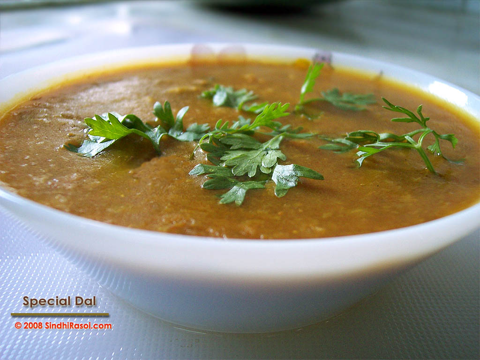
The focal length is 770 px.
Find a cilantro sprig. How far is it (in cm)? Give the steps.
Position in the image: (133, 124)
Endpoints: (63, 146), (207, 124)
Size in pixels = sqrt((207 - 63)**2 + (146 - 124)**2) = 146 px
Real size ~ 4.0 cm
Depth = focal length * real size / size in pixels = 770 * 4.0 / 146 = 21.1 cm
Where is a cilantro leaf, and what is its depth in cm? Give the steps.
Position in the image: (393, 140)
Endpoints: (319, 147), (453, 136)
Size in pixels = sqrt((453 - 319)**2 + (147 - 136)**2) = 134 px
Real size ~ 3.7 cm
Depth = focal length * real size / size in pixels = 770 * 3.7 / 134 = 21.3 cm
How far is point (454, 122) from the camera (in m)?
0.241
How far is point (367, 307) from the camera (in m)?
0.195
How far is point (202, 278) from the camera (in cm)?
15.8
